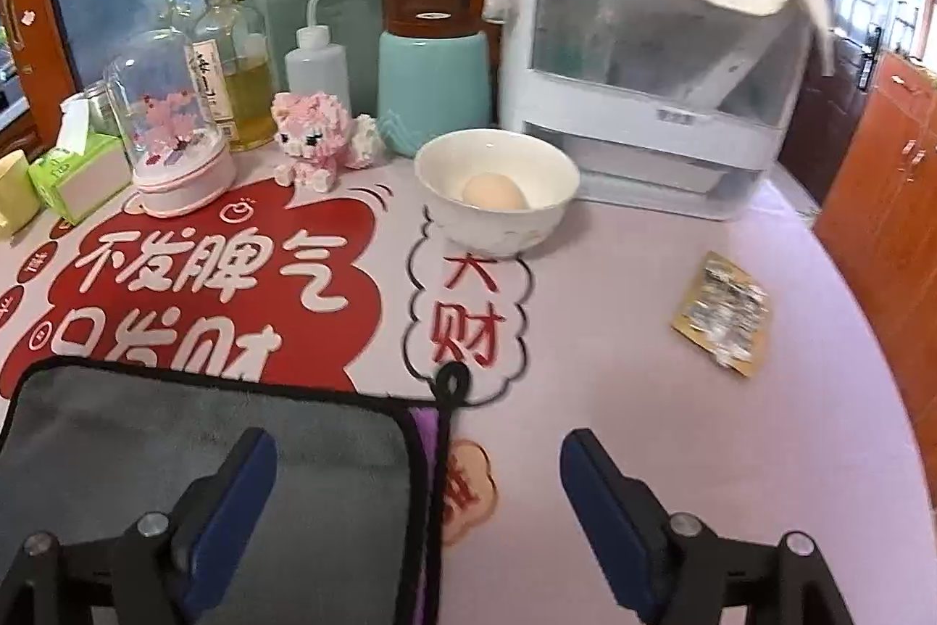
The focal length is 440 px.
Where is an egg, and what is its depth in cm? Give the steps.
Location: (494, 193)
Endpoints: (462, 189), (523, 193)
Size in pixels = sqrt((523 - 462)**2 + (193 - 189)**2) = 61 px
Physical size ~ 4.3 cm
Distance = focal length * physical size / size in pixels = 440 * 4.3 / 61 = 31.0 cm
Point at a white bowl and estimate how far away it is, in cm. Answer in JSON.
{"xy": [450, 160], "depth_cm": 32.0}
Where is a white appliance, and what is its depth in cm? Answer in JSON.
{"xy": [667, 91], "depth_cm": 26.9}
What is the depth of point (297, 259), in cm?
32.5
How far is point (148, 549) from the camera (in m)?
0.062
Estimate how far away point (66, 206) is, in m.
0.359
